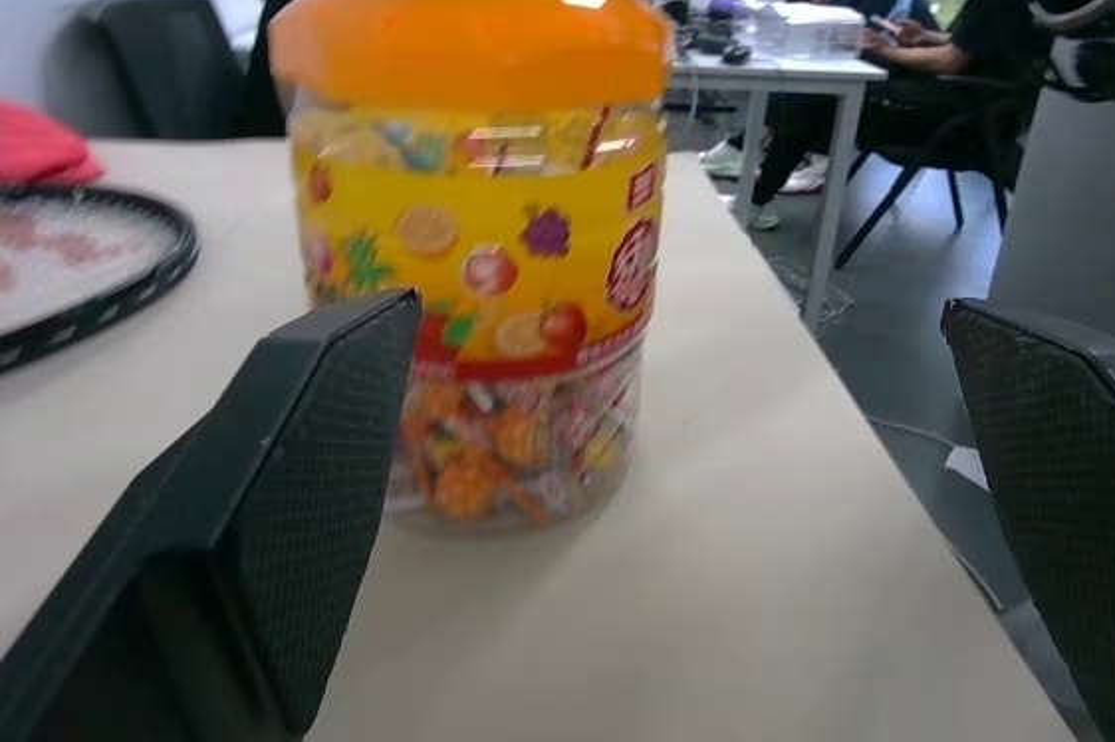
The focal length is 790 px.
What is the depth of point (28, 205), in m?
0.55
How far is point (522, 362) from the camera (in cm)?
26.1
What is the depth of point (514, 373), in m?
0.26
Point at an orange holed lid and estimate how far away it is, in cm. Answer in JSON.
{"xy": [451, 26], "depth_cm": 22.7}
